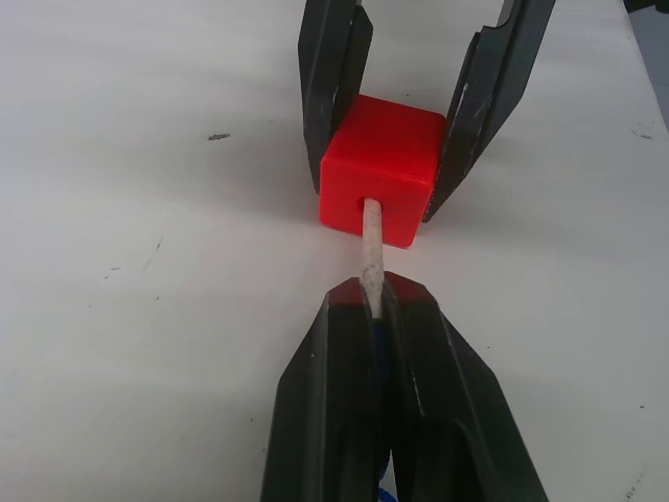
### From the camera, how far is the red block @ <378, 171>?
101 mm

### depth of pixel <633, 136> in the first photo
152 mm

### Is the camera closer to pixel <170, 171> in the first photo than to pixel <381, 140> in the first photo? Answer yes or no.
No

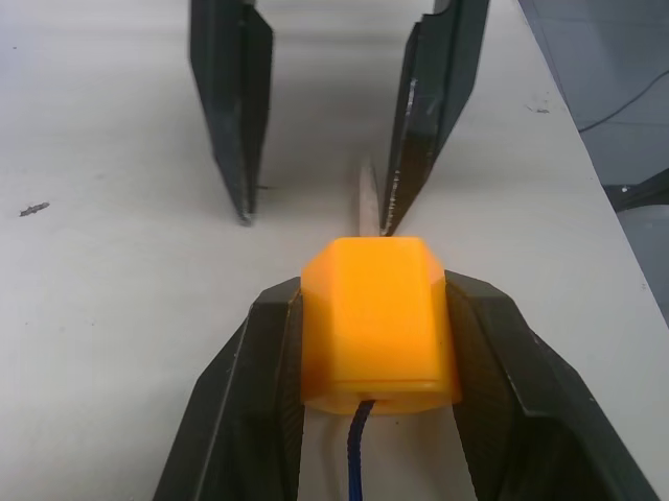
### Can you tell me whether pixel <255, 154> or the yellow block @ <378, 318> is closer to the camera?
The yellow block @ <378, 318>

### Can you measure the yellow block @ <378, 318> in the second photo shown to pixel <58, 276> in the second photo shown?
81 mm

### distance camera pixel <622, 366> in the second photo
95 mm

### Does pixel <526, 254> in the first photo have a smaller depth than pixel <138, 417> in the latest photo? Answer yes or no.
No

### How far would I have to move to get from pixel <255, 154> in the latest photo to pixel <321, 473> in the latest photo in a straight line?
74 mm

